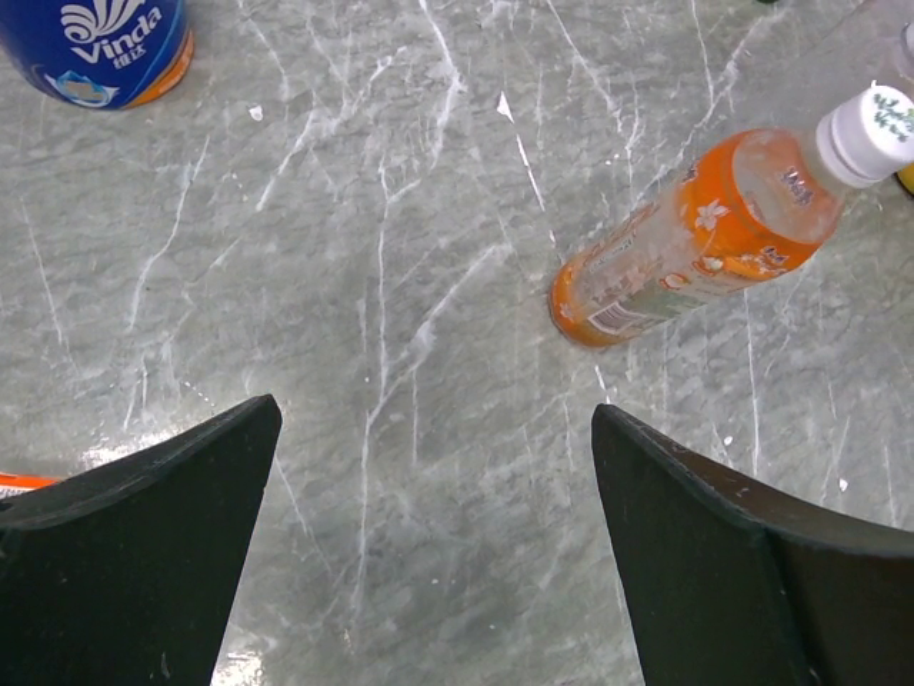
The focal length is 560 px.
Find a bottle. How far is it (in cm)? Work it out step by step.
Position in the image: (757, 206)
Opposite edges: (695, 163), (782, 273)
Apparent span = √((782 - 695)² + (273 - 163)²) = 140 px
Physical span ≈ 6.0 cm
Distance from the camera = focal length · physical span / apparent span = 560 · 6.0 / 140 = 24.0 cm
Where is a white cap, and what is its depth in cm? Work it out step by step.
Position in the image: (864, 139)
Opposite edges: (850, 101), (892, 172)
Apparent span = √((892 - 850)² + (172 - 101)²) = 82 px
Physical span ≈ 2.8 cm
Distance from the camera = focal length · physical span / apparent span = 560 · 2.8 / 82 = 19.1 cm
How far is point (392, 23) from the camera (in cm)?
40.8
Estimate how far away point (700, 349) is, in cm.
41.6
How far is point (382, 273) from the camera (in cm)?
36.2
